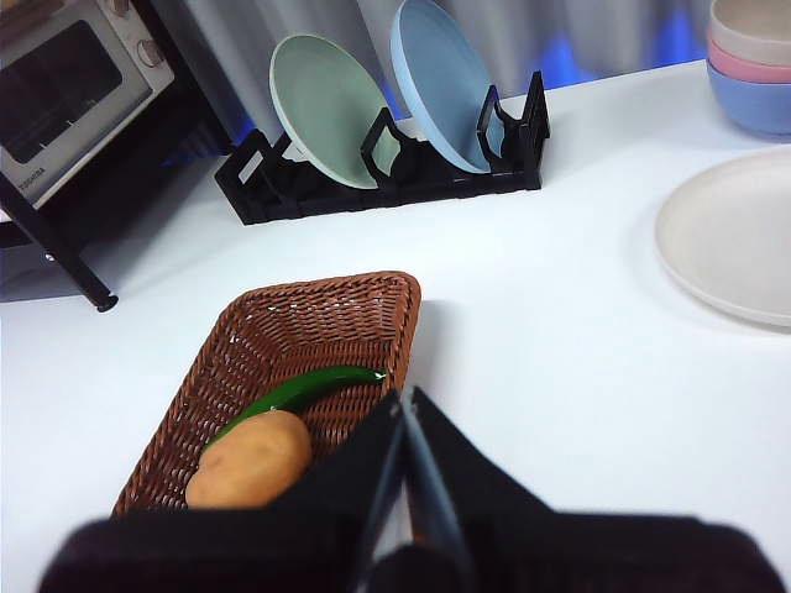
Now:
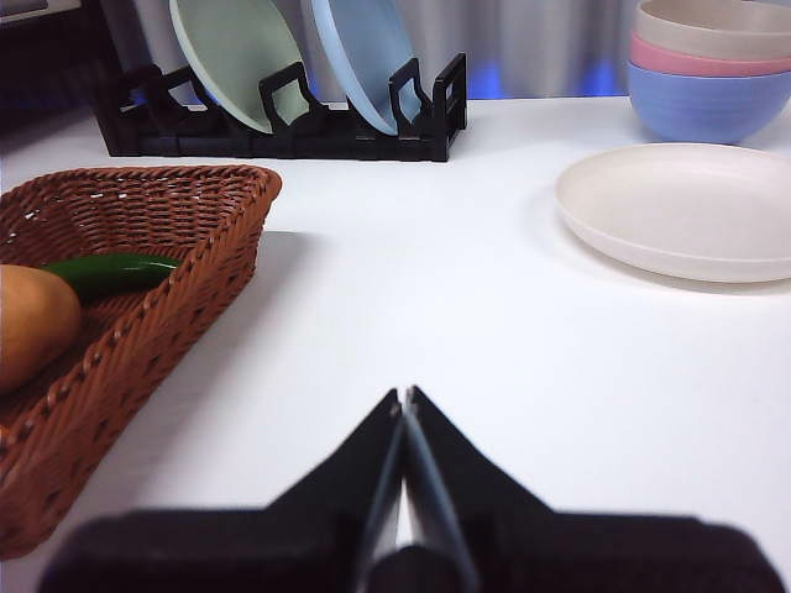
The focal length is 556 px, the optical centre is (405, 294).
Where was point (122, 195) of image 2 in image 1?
[293, 306]
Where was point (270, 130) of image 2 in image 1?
[375, 186]
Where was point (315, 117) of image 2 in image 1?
[407, 155]
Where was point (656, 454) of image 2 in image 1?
[769, 513]
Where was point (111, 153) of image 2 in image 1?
[245, 222]
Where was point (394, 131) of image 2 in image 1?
[487, 171]
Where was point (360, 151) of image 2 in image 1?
[458, 189]
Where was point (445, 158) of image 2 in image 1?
[538, 185]
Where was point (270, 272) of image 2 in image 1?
[422, 351]
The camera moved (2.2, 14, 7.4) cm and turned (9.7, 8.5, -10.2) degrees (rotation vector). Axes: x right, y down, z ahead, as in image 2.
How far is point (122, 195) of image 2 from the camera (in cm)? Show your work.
Same point in image 1: (293, 306)
Lens distortion: small
Without the rotation = (293, 306) rotated by (-9.7, -8.5, 10.2) degrees = (193, 375)
Shift in y = 375 - 195 = 180 px
Pixels from centre = 375 - 294 = 81 px
Depth = (focal length · move down - pixels from centre · move ahead) / shift = (556 · 14 - 81 · 7.4) / 180 = (7784 - 599.4) / 180 = 7184.6 / 180 = 39.9 cm
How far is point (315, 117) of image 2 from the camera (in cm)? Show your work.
Same point in image 1: (407, 155)
Lens distortion: small
Without the rotation = (407, 155) rotated by (-9.7, -8.5, 10.2) degrees = (341, 246)
Shift in y = 246 - 117 = 129 px
Pixels from centre = 246 - 294 = -48 px
Depth = (focal length · move down - pixels from centre · move ahead) / shift = (556 · 14 - (-48) · 7.4) / 129 = (7784 - (-355.2)) / 129 = 8139.2 / 129 = 63.1 cm
